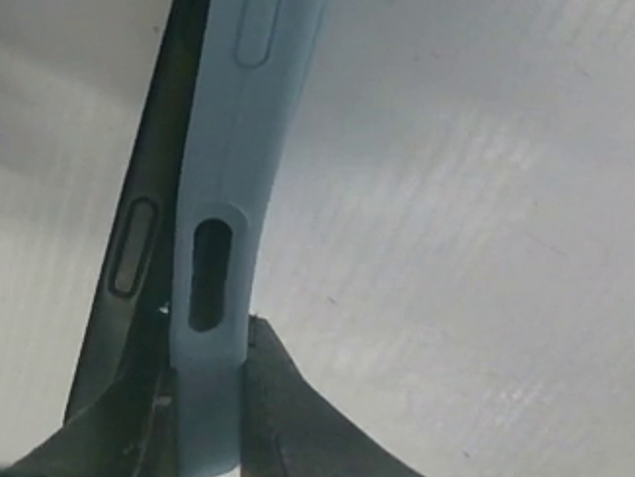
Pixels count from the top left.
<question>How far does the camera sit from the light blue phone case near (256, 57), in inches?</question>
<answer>about 3.4 in</answer>
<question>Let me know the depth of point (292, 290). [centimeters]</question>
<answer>about 19.2 cm</answer>
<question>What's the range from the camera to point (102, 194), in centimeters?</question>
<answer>about 18.5 cm</answer>
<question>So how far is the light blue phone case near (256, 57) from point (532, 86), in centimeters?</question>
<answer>about 8.7 cm</answer>
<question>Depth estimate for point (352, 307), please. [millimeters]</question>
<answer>about 192 mm</answer>
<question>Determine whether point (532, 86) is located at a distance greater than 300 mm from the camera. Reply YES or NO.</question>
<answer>NO</answer>
